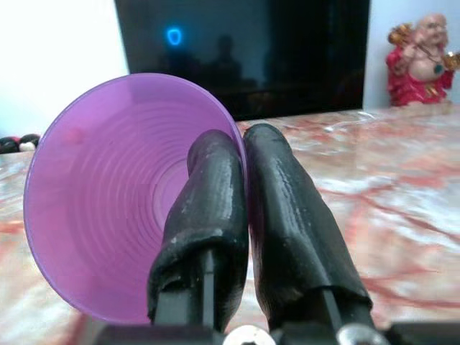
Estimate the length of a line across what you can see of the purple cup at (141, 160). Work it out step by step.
Physical span ≈ 7.9 cm
Edge pixels: (55, 289), (193, 83)
Span in the image = √((193 − 55)² + (289 − 83)²) = 248 px
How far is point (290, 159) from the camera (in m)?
0.077
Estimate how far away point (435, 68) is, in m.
1.271
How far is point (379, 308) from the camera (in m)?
0.260
